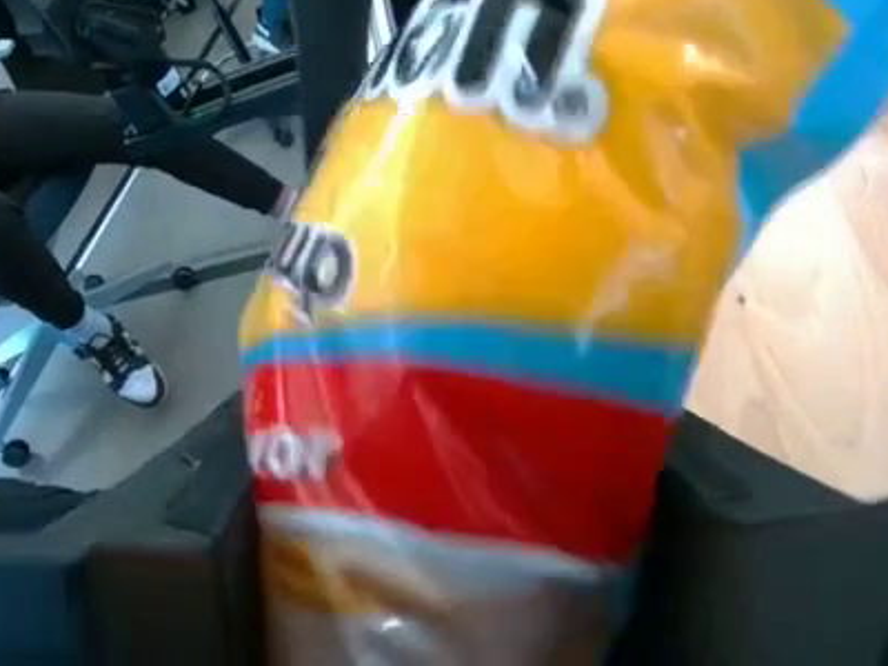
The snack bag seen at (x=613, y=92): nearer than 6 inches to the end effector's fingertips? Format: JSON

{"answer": true}

